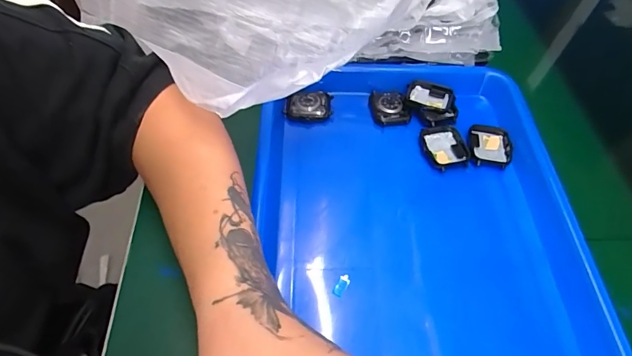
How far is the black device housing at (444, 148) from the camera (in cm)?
36.9
